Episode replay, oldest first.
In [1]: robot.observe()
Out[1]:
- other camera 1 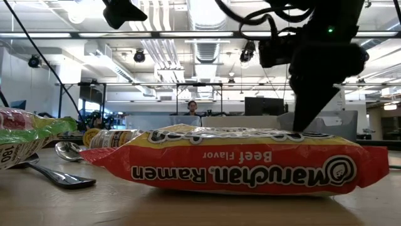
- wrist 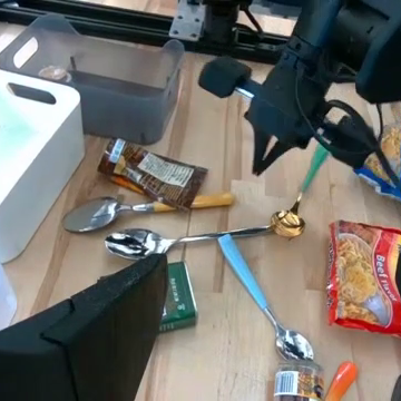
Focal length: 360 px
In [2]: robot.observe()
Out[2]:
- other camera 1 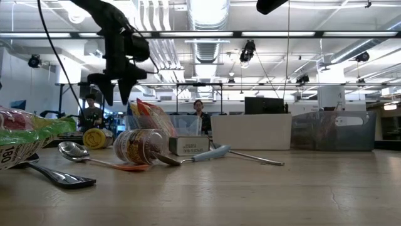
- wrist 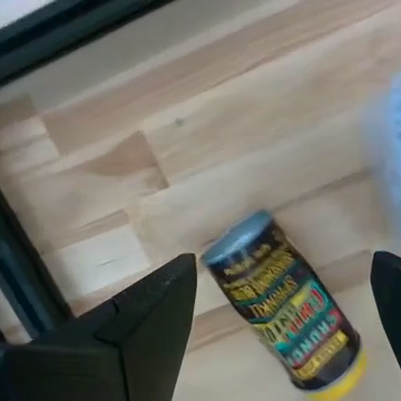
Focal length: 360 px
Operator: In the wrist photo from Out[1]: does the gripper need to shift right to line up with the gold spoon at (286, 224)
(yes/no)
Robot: yes
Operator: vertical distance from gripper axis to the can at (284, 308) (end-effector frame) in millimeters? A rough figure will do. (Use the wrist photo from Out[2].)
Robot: Looks like 66 mm down.
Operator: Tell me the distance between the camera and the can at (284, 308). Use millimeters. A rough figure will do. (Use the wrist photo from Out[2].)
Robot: Around 198 mm.
